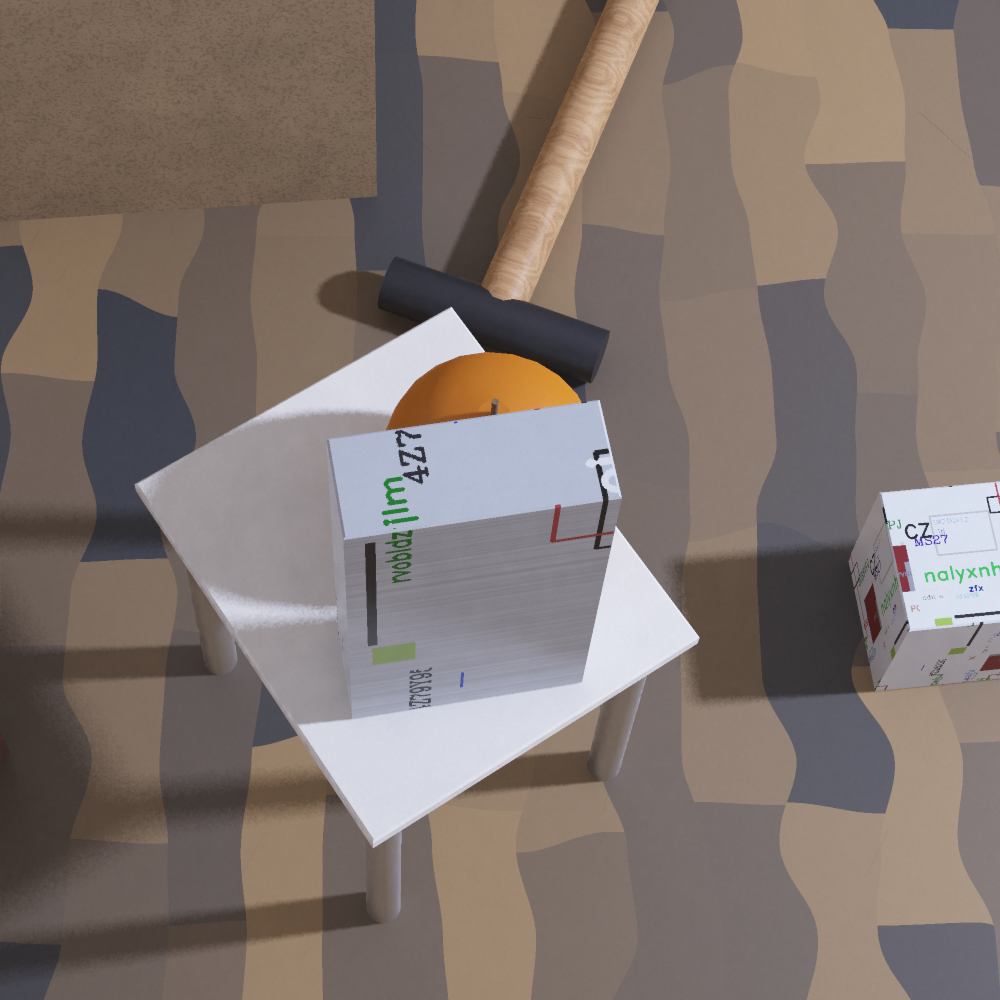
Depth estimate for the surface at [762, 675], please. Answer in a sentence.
From the lens, the surface at [762, 675] is about 103.3 centimeters away.
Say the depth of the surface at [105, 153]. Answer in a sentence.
The camera sees the surface at [105, 153] at a depth of 107.4 centimeters.
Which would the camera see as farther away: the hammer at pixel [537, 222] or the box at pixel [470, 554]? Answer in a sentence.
Given the hammer at pixel [537, 222] and the box at pixel [470, 554], the farther one from the lens is the hammer.
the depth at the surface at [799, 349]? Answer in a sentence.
The surface at [799, 349] appears at a camera distance of 110.6 centimeters.
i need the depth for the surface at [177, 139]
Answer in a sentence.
The picture puts the surface at [177, 139] at a depth of 107.0 centimeters.
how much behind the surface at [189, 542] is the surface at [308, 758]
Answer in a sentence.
The depth of the surface at [308, 758] minus the depth of the surface at [189, 542] comes out to 14.7 centimeters.
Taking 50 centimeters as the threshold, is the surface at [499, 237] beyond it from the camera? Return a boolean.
True
